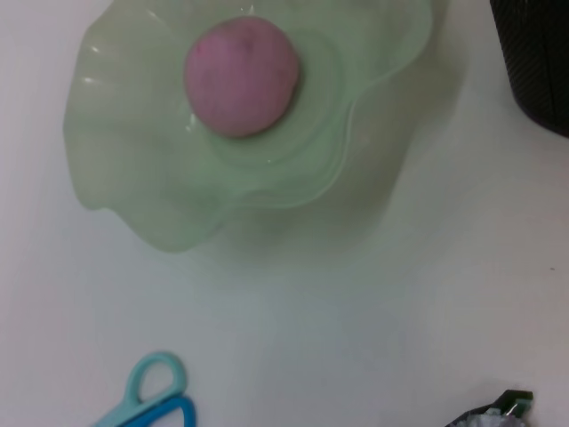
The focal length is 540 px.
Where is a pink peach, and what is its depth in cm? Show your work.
Position in the image: (242, 75)
Edges: (190, 105), (293, 48)
Size in the image = √((293 - 190)² + (105 - 48)²) = 118 px
Physical size ≈ 6.4 cm
Depth = focal length × physical size / size in the image = 540 × 6.4 / 118 = 29.3 cm
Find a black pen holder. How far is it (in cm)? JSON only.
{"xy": [542, 62], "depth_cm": 19.3}
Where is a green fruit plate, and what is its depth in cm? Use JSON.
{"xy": [134, 178], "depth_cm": 29.8}
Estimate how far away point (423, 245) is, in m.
0.24
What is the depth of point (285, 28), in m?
0.33
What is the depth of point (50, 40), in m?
0.47
